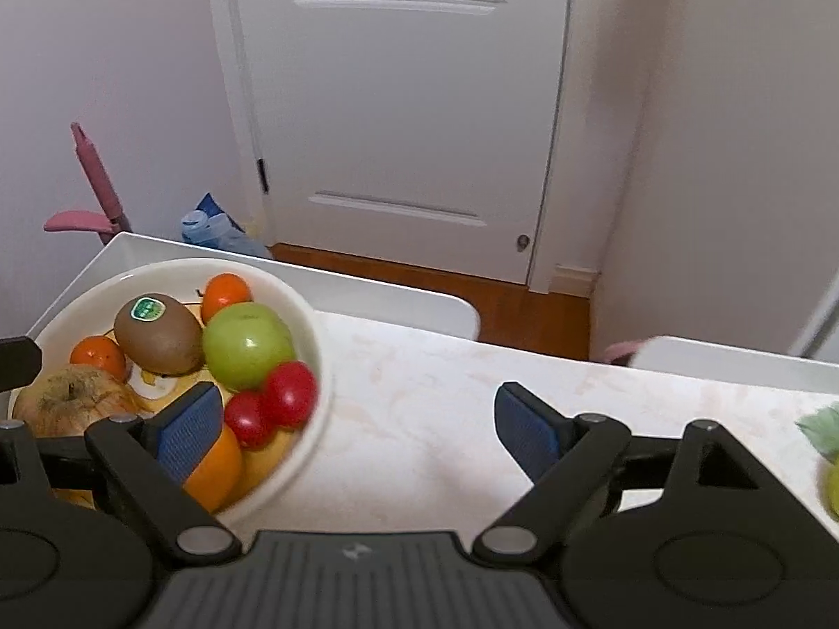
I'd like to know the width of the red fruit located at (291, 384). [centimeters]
2.8 centimeters
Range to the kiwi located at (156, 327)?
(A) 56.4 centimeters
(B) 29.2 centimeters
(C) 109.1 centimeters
(B) 29.2 centimeters
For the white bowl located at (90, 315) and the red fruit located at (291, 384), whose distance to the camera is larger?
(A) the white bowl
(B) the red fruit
(A) the white bowl
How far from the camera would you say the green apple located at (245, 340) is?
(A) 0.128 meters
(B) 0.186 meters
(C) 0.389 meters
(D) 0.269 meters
(D) 0.269 meters
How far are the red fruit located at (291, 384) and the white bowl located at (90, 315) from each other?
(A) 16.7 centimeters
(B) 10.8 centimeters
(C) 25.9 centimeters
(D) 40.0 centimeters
(A) 16.7 centimeters
